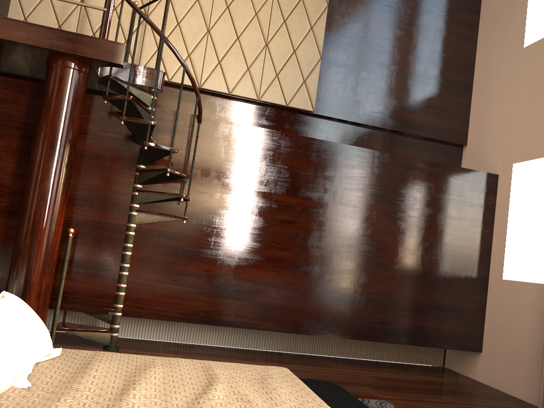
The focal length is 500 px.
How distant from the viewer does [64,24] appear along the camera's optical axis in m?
4.71

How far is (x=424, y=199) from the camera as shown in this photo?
4.87 metres

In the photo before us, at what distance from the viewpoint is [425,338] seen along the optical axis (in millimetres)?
4766

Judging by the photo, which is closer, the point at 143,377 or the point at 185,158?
the point at 143,377

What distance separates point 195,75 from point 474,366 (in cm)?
401

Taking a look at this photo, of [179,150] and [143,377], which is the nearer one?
[143,377]

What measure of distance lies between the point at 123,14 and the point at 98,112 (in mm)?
1254

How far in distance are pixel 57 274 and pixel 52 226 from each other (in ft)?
1.68

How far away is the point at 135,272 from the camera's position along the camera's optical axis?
4169 millimetres

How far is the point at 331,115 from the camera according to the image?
17.5 ft

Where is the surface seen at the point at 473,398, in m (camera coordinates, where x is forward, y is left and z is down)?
(4.13, -1.67, 1.61)

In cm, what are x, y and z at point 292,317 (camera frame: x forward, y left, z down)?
(447, -19, 102)

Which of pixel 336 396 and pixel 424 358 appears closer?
pixel 336 396

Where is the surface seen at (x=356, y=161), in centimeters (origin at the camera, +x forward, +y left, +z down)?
(472, -79, -40)

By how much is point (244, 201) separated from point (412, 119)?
2307mm

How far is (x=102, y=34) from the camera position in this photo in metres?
3.81

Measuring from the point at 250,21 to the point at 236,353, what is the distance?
3308 millimetres

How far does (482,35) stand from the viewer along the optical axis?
18.9 feet

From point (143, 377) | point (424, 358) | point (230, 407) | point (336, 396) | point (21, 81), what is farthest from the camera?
point (424, 358)

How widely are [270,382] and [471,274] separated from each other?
3417 mm

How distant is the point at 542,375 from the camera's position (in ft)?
13.1

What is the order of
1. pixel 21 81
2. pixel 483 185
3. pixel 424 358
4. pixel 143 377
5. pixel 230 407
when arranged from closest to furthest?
pixel 230 407, pixel 143 377, pixel 21 81, pixel 483 185, pixel 424 358

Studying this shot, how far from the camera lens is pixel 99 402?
5.35 feet
